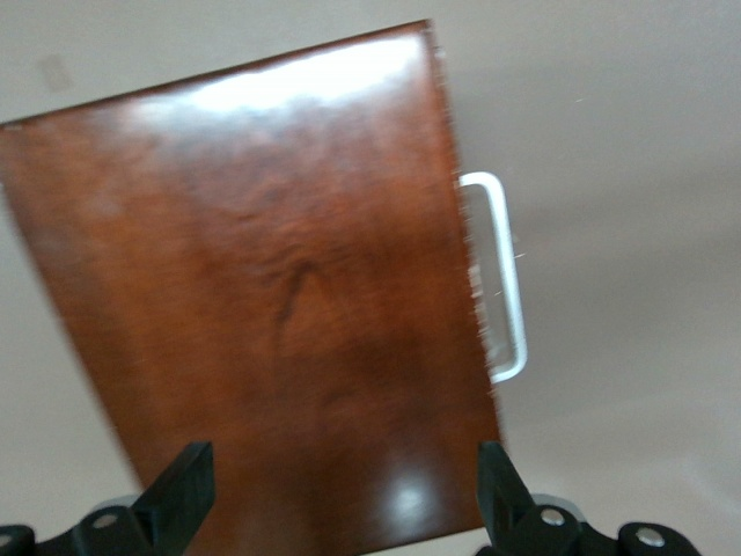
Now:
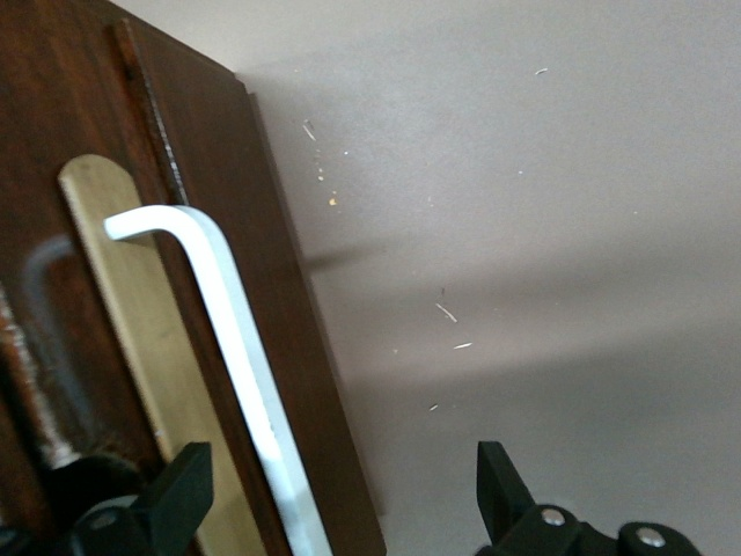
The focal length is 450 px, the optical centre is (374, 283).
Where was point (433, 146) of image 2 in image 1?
[513, 137]
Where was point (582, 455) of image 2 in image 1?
[573, 318]
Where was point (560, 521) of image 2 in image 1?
on the gripper
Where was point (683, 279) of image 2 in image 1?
[632, 219]
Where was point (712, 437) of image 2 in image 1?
[636, 304]
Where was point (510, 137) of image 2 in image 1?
[555, 136]
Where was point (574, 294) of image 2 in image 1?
[579, 226]
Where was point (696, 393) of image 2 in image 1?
[631, 280]
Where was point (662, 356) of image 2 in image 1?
[618, 260]
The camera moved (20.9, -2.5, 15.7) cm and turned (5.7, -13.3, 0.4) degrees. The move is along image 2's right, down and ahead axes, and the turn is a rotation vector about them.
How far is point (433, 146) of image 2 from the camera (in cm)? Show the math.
Same point in image 1: (513, 137)
Lens distortion: small
Without the rotation = (513, 137) rotated by (-5.7, 13.3, -0.4) degrees = (632, 171)
Disparity in x = 632 - 433 = 199 px
Pixels from centre = 632 - 374 = 258 px
Depth = (focal length · move right - pixels from centre · move ahead) / disparity = (450 · 20.9 - 258 · 15.7) / 199 = (9405 - 4050.6) / 199 = 5354.4 / 199 = 26.9 cm
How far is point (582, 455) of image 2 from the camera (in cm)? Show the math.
Same point in image 1: (573, 318)
Lens distortion: small
Without the rotation = (573, 318) rotated by (-5.7, 13.3, -0.4) degrees = (720, 370)
Disparity in x = 720 - 582 = 138 px
Pixels from centre = 720 - 374 = 346 px
Depth = (focal length · move right - pixels from centre · move ahead) / disparity = (450 · 20.9 - 346 · 15.7) / 138 = (9405 - 5432.2) / 138 = 3972.8 / 138 = 28.8 cm
